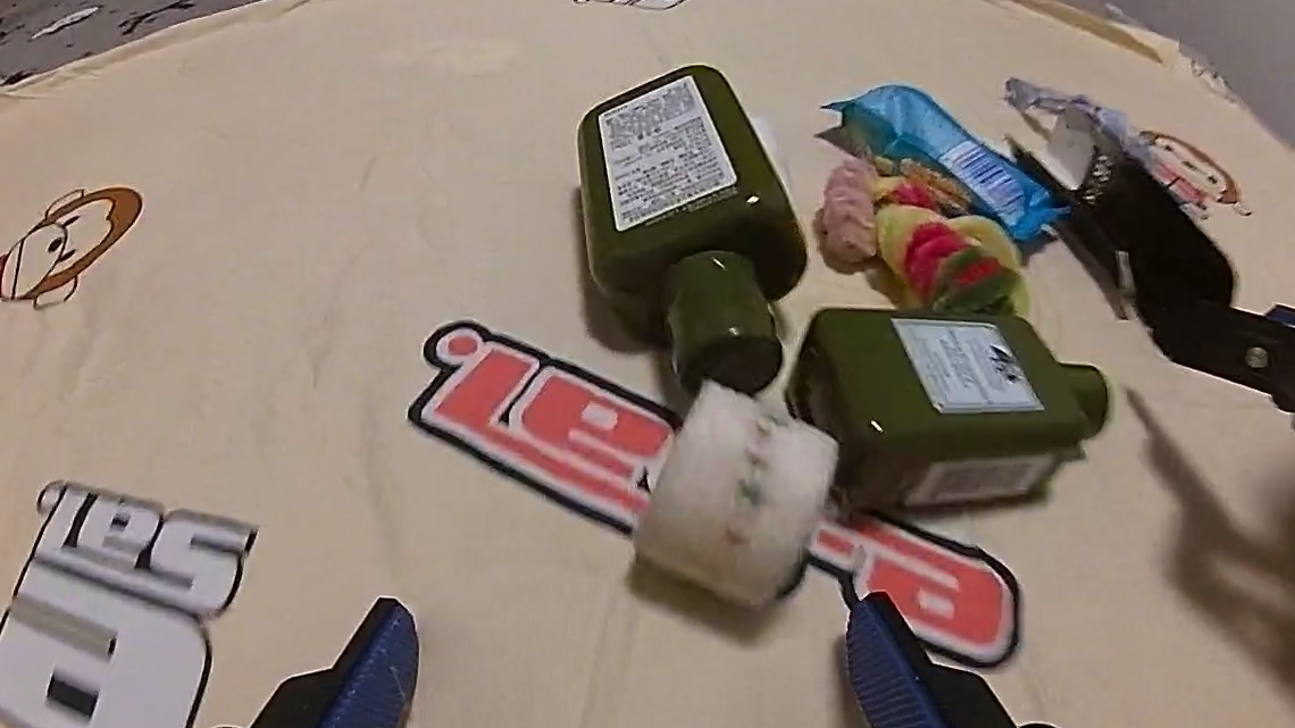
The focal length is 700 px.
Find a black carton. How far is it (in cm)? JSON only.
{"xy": [1149, 228], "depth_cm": 18.8}
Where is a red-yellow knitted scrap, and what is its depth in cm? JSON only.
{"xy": [933, 245], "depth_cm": 17.3}
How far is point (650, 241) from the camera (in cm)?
15.1
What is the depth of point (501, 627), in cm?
12.1
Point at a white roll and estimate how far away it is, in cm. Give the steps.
Location: (736, 498)
Endpoints: (697, 587), (780, 403)
Apparent span = √((780 - 697)² + (587 - 403)²) = 202 px
Real span ≈ 3.5 cm
Distance from the camera = focal length × real span / apparent span = 700 × 3.5 / 202 = 12.1 cm
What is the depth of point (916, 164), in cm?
22.1
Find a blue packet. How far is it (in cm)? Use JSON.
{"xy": [950, 155], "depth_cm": 21.6}
